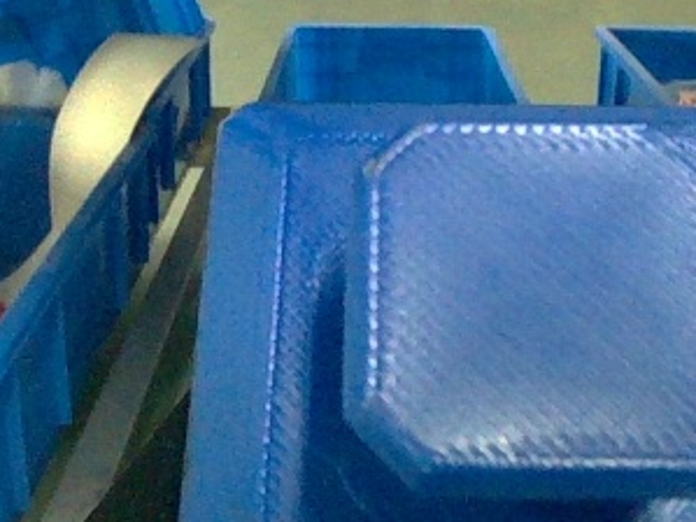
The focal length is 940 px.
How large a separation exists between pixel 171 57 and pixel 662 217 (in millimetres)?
983

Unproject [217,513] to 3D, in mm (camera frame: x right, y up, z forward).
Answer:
(-9, -17, 65)

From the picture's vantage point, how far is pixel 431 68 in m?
1.461

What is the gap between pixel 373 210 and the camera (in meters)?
0.061

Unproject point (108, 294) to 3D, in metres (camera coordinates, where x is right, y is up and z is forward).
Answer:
(-0.233, -0.031, 0.935)

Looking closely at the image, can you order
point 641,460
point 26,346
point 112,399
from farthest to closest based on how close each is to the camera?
point 112,399, point 26,346, point 641,460

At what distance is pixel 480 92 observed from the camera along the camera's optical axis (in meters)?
1.453

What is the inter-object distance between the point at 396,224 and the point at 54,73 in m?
1.077

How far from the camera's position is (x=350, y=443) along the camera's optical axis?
0.065 meters

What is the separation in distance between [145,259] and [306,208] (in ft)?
3.327

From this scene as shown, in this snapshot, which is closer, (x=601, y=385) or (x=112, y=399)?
(x=601, y=385)

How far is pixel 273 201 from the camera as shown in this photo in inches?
2.64

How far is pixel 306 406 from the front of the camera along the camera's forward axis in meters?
0.065

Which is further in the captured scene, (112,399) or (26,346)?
(112,399)

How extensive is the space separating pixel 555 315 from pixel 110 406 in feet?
2.605

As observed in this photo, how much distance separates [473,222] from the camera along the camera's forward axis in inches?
2.46

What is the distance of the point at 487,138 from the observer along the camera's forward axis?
6.4 centimetres

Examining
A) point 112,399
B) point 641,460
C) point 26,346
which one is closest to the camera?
point 641,460

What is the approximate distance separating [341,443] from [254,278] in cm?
1.3

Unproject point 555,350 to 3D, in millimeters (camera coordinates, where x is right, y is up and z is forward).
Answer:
(13, -6, 60)

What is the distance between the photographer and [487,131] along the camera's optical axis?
0.211ft

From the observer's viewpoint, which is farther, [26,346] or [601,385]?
[26,346]
